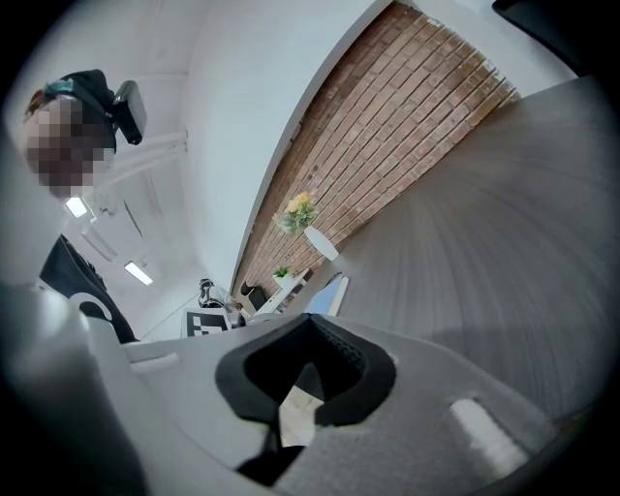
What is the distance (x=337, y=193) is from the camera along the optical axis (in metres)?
0.823

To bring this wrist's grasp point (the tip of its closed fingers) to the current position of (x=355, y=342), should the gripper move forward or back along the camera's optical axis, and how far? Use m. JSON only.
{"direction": "back", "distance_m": 0.038}

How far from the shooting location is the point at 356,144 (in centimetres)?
63.7

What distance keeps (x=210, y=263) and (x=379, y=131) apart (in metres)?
3.432

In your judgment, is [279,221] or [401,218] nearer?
[401,218]

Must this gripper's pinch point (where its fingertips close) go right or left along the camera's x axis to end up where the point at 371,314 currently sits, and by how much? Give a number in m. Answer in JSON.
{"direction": "right", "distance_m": 0.097}

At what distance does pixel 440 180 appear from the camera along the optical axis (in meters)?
0.331

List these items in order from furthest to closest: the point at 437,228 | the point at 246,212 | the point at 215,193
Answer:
the point at 215,193 → the point at 246,212 → the point at 437,228

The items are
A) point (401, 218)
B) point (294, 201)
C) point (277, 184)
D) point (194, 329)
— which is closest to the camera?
point (194, 329)

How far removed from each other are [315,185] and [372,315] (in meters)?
0.828

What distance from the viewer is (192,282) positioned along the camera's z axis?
3.411 m

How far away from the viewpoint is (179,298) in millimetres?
3047

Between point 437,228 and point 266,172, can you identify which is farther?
point 266,172

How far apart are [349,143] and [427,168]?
39.8 cm

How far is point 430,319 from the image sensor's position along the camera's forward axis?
4.43 inches

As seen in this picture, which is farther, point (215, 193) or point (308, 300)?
point (215, 193)

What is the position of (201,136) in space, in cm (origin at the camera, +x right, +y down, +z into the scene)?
(-106.0, -104.3, 101.7)

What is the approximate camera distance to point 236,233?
1.451 m

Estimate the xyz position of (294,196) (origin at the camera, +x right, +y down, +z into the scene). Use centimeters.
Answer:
(-11.2, -33.7, 99.3)

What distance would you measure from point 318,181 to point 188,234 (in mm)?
3525

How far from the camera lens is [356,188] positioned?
75.0 cm

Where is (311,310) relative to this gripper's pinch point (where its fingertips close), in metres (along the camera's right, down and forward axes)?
(0.008, 0.123, 0.261)

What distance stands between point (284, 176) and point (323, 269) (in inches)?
26.97

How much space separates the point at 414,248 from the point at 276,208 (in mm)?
1066

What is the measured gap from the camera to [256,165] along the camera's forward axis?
0.866 meters

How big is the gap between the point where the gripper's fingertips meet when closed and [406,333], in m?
0.116

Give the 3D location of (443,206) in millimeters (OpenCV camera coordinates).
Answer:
(272, -77, 236)
